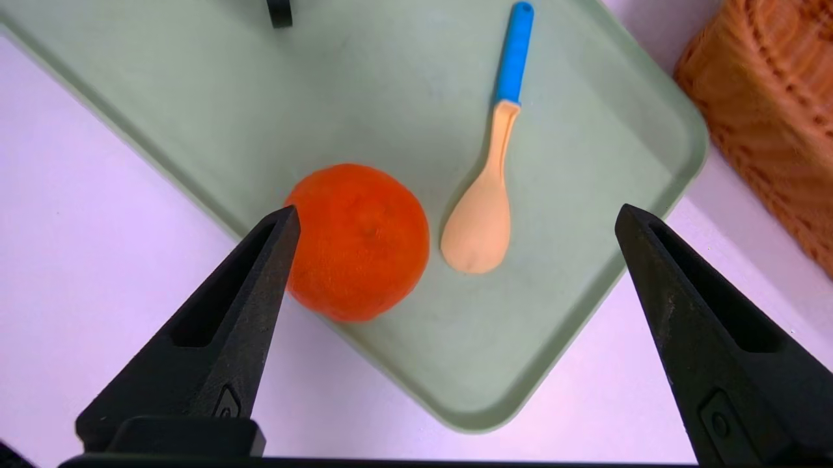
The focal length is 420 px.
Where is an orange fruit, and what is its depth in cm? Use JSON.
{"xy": [360, 262], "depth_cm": 16.8}
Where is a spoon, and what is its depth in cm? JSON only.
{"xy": [478, 226], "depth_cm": 24.7}
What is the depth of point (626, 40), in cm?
28.4
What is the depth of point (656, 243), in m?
0.101
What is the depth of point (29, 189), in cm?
21.1
